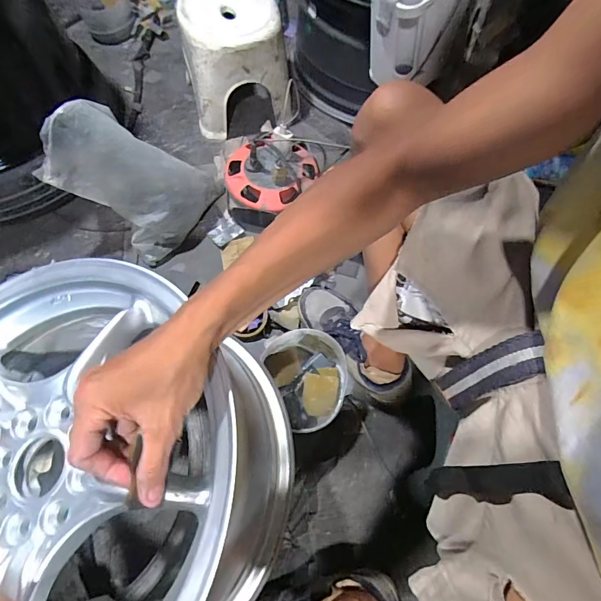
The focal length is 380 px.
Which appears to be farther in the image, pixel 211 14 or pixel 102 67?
pixel 102 67

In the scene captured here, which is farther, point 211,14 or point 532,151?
point 211,14

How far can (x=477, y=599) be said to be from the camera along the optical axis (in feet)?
1.124

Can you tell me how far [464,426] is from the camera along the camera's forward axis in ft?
1.342

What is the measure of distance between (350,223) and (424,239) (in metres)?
0.174

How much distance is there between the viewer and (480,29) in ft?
1.841

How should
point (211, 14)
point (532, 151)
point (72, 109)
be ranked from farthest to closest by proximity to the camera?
point (211, 14) → point (72, 109) → point (532, 151)

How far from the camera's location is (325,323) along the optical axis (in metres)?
0.713

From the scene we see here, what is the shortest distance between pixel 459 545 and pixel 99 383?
37.5cm

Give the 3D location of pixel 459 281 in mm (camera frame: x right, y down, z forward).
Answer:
(189, -23, 456)

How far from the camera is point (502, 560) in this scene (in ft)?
1.084

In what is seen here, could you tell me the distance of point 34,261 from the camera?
2.598 ft

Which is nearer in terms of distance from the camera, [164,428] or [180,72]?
[164,428]

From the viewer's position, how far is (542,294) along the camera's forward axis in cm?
34.4

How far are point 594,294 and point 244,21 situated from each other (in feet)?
2.752

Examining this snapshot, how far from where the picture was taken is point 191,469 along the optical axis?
51.8cm

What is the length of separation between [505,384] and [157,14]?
4.218 feet

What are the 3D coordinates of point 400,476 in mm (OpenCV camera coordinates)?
(167, 297, 648)

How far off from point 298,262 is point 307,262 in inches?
0.44

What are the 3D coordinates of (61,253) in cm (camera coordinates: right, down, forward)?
(-53.0, -10.4, 82.8)

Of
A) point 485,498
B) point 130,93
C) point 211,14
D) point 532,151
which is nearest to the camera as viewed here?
point 532,151

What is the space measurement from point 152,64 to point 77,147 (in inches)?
22.40

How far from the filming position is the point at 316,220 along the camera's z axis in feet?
1.049
